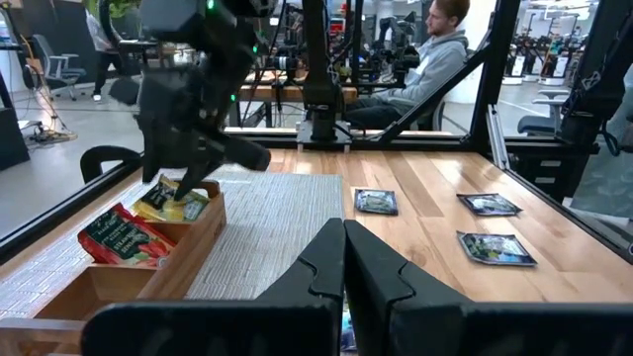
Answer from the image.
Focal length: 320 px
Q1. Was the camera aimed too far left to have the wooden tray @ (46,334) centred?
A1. No

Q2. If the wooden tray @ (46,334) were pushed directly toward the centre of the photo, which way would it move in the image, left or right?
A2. Right

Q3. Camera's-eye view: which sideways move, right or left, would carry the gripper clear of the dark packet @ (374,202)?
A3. Left

